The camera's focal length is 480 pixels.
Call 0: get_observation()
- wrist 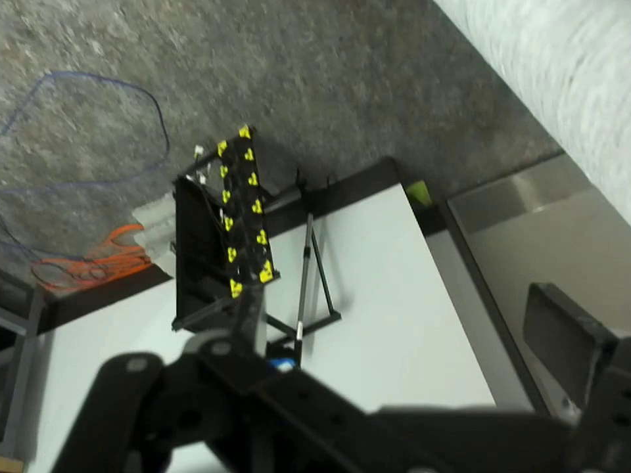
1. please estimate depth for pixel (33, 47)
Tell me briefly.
Maybe 1.47m.
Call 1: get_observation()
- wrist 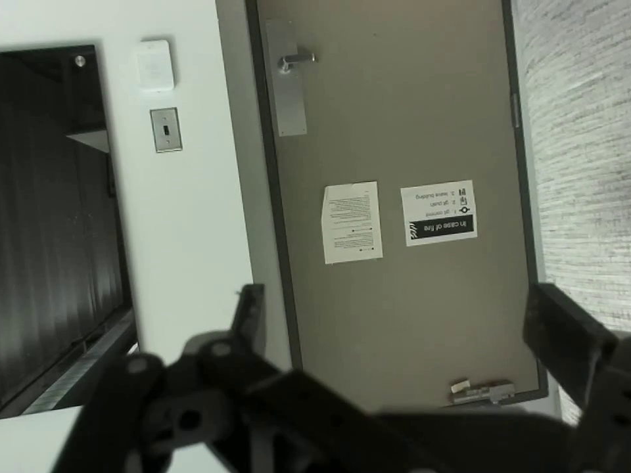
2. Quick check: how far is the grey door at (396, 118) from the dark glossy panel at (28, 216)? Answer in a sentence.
The distance is about 1.39m.
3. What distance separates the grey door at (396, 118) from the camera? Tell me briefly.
2.00m or so.
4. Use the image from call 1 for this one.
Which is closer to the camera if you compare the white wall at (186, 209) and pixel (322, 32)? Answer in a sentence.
The white wall at (186, 209) is in front.
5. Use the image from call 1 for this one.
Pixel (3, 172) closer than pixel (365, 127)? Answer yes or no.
Yes.
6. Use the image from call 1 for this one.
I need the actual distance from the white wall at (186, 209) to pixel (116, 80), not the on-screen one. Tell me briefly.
Looks like 0.41m.
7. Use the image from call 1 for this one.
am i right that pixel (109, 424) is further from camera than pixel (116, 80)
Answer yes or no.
No.
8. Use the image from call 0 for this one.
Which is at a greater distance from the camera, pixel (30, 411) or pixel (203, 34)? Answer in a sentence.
Pixel (30, 411) is more distant.
